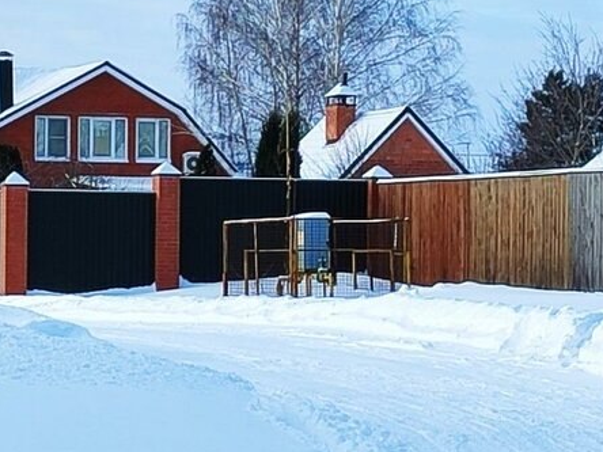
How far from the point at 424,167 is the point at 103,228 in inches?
729

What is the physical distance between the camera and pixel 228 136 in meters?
49.4

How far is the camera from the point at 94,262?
29.1m

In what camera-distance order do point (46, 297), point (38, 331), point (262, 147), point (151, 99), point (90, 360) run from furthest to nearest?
1. point (151, 99)
2. point (262, 147)
3. point (46, 297)
4. point (38, 331)
5. point (90, 360)

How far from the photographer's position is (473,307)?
64.8 ft

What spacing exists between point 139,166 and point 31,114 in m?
3.95

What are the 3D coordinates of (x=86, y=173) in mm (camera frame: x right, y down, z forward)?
(-7019, -1728, 48893)

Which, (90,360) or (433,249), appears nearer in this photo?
(90,360)

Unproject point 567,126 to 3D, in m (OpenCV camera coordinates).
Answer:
(8.57, -3.21, 49.08)

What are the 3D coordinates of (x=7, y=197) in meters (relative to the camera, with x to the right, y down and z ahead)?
(-5.54, -0.54, 28.19)

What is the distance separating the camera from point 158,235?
29.4m

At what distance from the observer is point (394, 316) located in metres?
21.1

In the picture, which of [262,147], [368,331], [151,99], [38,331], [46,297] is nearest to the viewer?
[38,331]

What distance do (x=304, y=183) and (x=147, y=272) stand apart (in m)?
3.72

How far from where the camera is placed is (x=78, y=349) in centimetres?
1300

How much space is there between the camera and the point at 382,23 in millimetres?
45296

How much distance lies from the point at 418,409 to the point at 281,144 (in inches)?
1193

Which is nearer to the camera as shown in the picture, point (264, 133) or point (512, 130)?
point (264, 133)

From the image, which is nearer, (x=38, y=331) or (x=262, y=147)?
(x=38, y=331)

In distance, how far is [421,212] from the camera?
29.2 metres

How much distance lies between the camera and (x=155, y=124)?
5041cm

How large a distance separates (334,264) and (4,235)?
20.9ft

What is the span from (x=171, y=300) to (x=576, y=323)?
10.8 m
